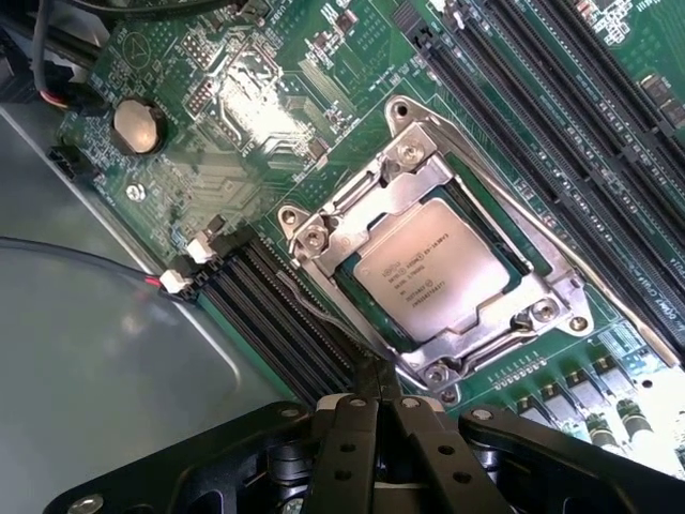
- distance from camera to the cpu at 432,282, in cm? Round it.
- 15 cm
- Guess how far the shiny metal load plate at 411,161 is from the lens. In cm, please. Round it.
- 14 cm
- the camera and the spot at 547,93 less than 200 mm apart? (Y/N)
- Y
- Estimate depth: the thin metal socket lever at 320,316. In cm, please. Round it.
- 17 cm
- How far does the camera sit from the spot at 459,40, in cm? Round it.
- 12 cm
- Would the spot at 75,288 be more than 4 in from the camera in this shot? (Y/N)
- Y
